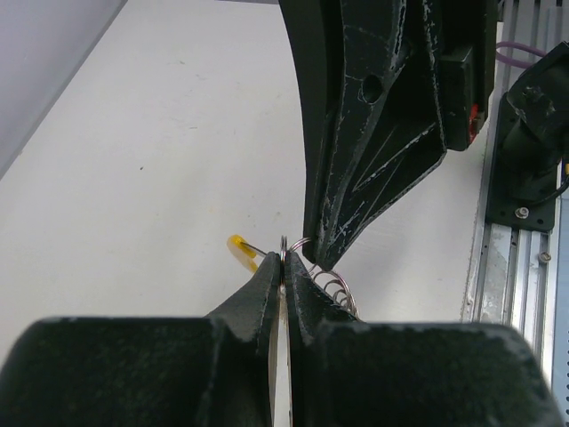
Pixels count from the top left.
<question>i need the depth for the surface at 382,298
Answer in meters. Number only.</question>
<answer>0.394</answer>
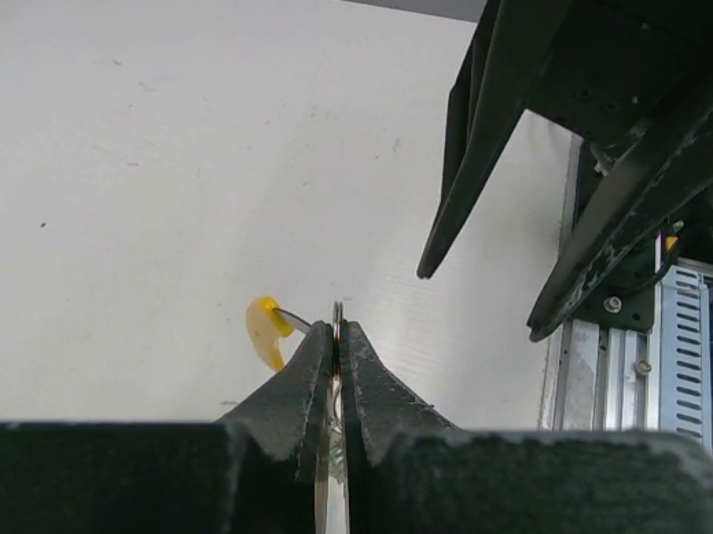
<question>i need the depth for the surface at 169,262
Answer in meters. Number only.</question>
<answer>0.474</answer>
